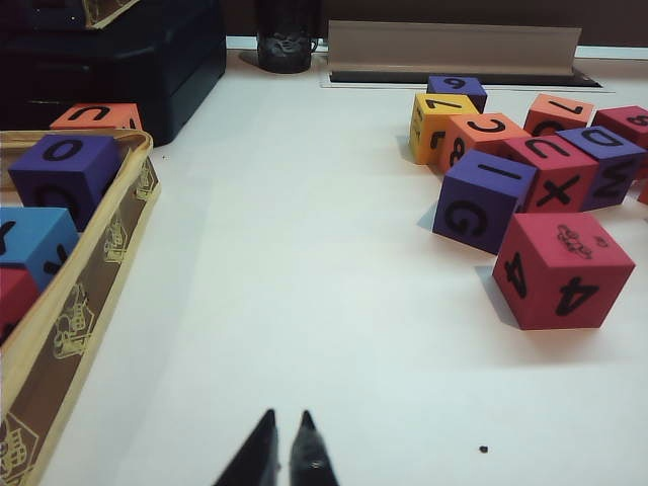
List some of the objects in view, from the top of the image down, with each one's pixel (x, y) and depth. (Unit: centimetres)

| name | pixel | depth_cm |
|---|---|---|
| black cup | [287, 39] | 61.3 |
| gray metal bracket | [357, 51] | 66.2 |
| black case | [163, 57] | 41.7 |
| purple cube | [471, 87] | 46.7 |
| yellow cube | [431, 112] | 41.0 |
| orange cube | [548, 114] | 41.6 |
| orange cube | [81, 115] | 37.5 |
| orange cube | [486, 133] | 37.8 |
| purple cube | [619, 159] | 35.8 |
| purple cube | [72, 171] | 30.3 |
| red cube | [565, 175] | 34.2 |
| purple cube | [480, 194] | 31.5 |
| blue cube | [37, 240] | 24.6 |
| red cube | [553, 270] | 24.9 |
| red cube | [18, 291] | 22.1 |
| brown tray | [46, 361] | 21.1 |

